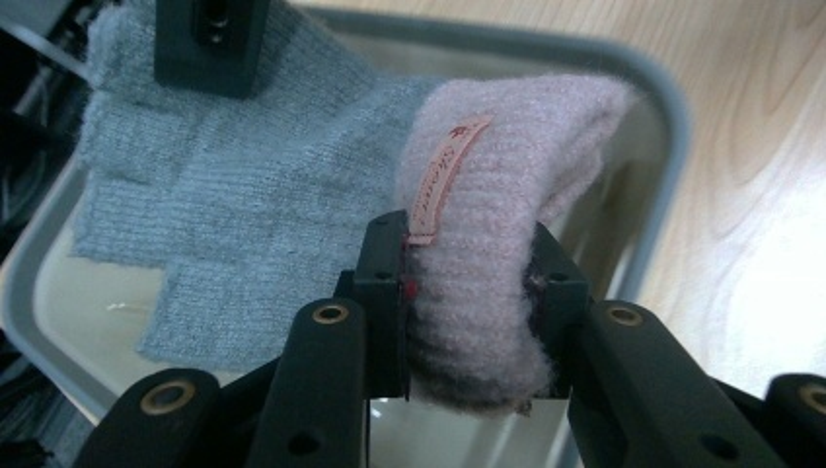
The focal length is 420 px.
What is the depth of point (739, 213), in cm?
18.9
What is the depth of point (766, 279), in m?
0.179
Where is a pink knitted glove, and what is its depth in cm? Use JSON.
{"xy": [548, 117], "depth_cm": 9.6}
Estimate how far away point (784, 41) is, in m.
0.203
